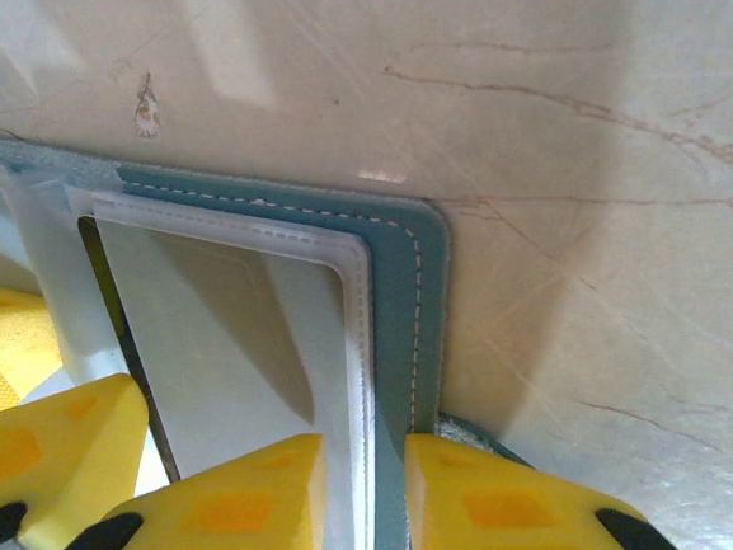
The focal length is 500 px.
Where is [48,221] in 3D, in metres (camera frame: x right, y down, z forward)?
(-0.065, -0.011, 0.099)

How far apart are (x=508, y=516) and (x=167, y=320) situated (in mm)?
70

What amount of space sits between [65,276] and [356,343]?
68 mm

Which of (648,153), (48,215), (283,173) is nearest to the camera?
(648,153)

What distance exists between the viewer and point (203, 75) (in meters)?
0.07

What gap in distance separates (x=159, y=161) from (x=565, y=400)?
78mm

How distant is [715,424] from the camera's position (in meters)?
0.07

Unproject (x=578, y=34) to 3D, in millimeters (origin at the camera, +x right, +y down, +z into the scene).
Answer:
(22, -25, 52)

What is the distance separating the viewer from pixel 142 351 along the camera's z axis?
0.347ft

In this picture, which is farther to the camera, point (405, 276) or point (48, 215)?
point (48, 215)

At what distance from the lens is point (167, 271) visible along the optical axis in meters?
0.09

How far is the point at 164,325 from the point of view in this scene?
0.324 feet

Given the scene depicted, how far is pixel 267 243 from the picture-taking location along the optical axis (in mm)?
79

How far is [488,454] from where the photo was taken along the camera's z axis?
8.0cm

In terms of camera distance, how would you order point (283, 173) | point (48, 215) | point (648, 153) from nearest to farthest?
point (648, 153) < point (283, 173) < point (48, 215)

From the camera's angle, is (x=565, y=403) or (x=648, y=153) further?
(x=565, y=403)

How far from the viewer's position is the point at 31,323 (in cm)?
11.6

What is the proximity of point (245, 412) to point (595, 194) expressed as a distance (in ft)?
0.26

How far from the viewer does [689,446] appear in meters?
0.07

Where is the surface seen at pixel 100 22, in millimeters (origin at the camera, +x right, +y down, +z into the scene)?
(-41, -39, 76)

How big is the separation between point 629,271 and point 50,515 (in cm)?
9.0

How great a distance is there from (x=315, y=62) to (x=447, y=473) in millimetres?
61
